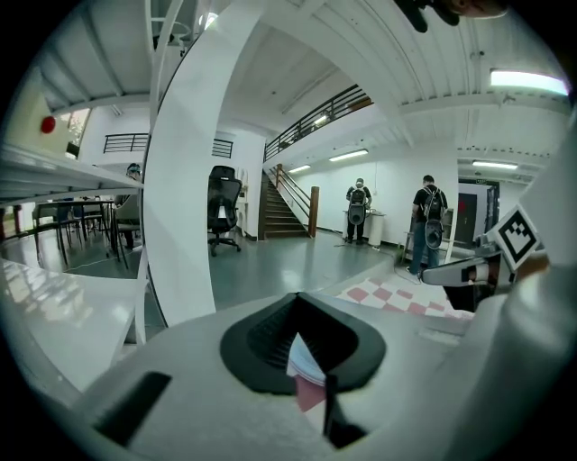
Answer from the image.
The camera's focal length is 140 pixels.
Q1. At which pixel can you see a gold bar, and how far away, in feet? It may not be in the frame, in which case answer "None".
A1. None

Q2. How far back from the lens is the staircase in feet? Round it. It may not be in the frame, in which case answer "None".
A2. 12

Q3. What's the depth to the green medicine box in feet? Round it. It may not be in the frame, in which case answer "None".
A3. None

